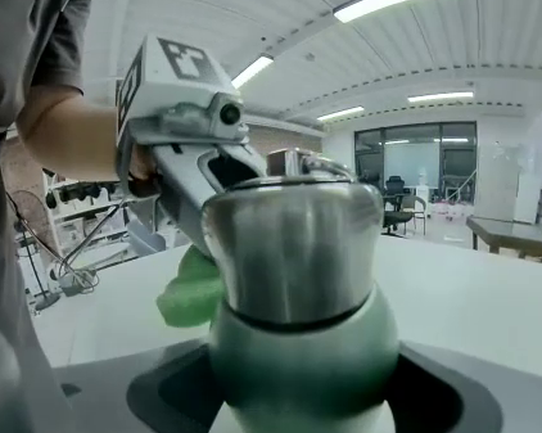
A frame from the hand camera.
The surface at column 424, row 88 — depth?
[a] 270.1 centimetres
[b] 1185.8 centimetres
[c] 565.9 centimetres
a

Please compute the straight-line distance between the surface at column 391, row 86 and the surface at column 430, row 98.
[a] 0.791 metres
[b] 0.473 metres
a

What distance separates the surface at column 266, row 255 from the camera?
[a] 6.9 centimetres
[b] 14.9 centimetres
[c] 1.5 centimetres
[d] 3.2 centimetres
a

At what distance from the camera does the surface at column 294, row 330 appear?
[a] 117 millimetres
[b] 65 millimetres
b

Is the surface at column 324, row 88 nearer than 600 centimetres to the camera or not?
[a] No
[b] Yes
b

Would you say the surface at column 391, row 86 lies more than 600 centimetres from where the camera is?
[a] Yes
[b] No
b

